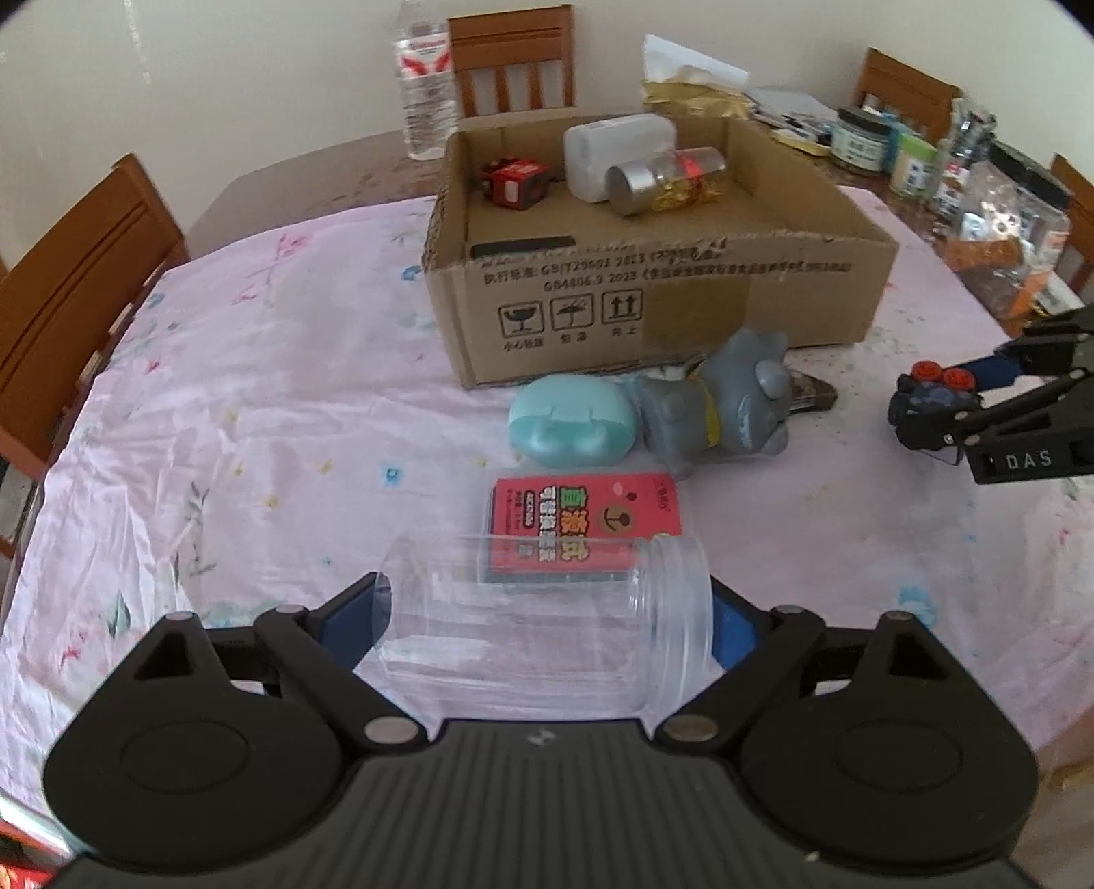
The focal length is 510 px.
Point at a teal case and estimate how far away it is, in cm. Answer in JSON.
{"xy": [571, 427], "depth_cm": 22.0}
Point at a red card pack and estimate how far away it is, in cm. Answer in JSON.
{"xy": [585, 513], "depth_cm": 20.6}
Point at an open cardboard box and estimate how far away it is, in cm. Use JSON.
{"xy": [807, 273], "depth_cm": 22.1}
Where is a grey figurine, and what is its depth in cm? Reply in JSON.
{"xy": [724, 409], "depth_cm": 19.7}
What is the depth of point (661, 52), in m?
0.44
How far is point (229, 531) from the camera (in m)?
0.22
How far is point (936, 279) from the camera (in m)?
0.32
